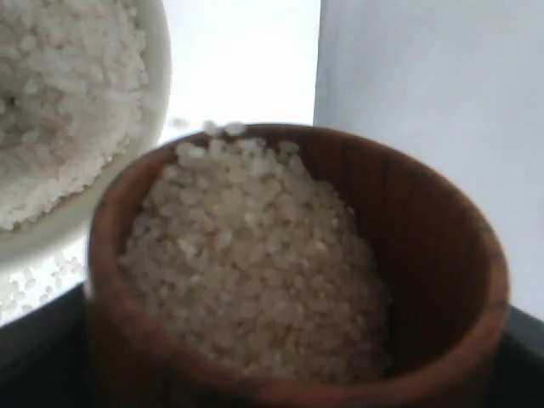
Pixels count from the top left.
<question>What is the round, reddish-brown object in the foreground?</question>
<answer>It is a cup or small bowl.</answer>
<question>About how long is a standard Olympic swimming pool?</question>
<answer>50 metres</answer>
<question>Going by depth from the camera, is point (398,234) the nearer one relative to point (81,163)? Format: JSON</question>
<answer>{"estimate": true}</answer>
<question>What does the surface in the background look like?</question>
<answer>It is a plain, pale surface, with a bright white area beside a light grey one.</answer>
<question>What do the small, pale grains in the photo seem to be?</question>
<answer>Uncooked white rice</answer>
